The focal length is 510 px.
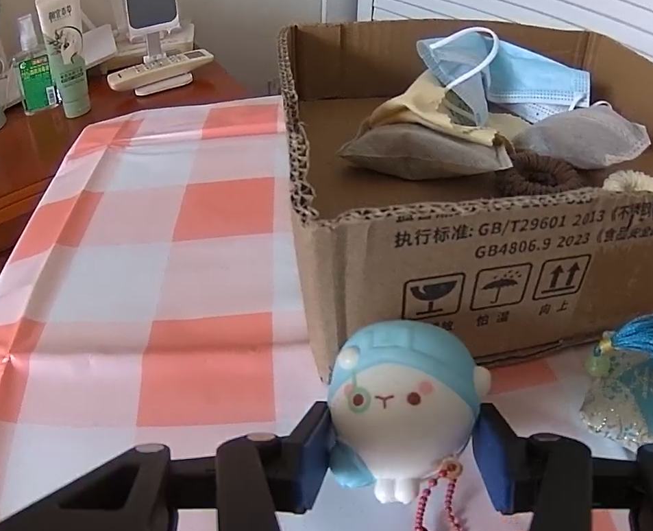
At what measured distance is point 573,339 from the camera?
0.19m

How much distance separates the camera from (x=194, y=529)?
149mm

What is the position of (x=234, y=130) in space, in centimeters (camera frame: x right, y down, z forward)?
(-6.8, -9.7, 35.6)

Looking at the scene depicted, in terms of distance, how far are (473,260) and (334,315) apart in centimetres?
4.7

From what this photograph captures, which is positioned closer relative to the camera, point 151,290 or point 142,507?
point 142,507

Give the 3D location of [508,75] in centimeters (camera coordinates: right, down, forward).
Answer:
(12.6, -13.9, 33.4)

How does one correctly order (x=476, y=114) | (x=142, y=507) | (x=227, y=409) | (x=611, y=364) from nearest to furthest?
(x=142, y=507) < (x=611, y=364) < (x=227, y=409) < (x=476, y=114)

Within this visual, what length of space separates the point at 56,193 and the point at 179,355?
0.607 ft

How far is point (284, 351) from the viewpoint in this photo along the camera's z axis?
20.5 cm

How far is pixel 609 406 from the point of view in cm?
15.2

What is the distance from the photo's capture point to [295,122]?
19.6cm

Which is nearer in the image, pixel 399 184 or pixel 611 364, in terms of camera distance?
pixel 611 364

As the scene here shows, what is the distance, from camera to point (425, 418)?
0.403ft

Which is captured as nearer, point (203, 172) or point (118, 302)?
point (118, 302)

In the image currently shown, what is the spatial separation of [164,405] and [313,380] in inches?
2.35

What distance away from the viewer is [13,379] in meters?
0.19

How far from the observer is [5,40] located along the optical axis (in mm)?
645

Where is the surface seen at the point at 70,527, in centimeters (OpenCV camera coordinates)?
(-4.1, 3.8, 6.3)

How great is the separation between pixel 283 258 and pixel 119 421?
111 mm

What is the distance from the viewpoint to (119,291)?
23.3 cm

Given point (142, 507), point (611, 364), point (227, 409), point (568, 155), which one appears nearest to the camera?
point (142, 507)

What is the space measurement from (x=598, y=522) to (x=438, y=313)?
9.2 cm

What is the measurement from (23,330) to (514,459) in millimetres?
216
